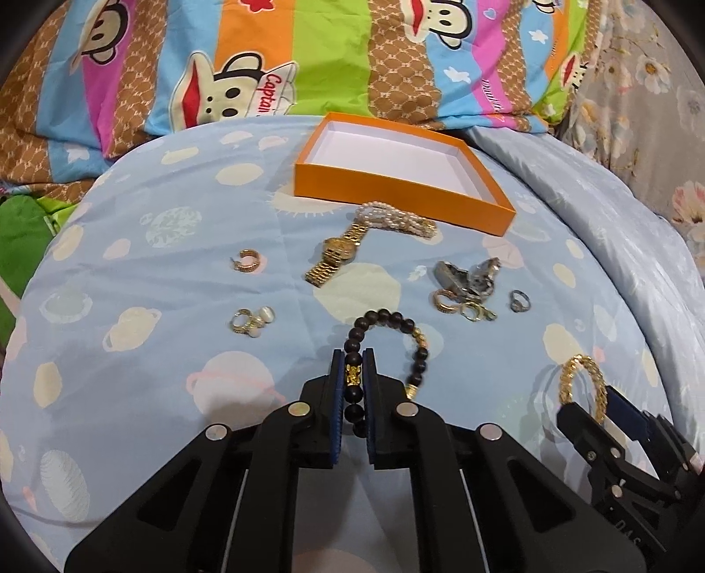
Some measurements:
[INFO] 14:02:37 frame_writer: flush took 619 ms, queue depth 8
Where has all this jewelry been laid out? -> On light blue fabric, like bedding
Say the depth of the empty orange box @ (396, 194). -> 21.2 cm.
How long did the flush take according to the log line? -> The log line says the flush took 619 ms.
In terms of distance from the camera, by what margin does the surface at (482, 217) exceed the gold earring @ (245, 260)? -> 5.2 cm.
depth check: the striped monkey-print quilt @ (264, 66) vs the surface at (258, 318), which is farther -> The striped monkey-print quilt @ (264, 66).
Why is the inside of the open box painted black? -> It isn't black; the inside is white.
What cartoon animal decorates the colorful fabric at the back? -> A cartoon monkey face with a wide red mouth is printed on it.
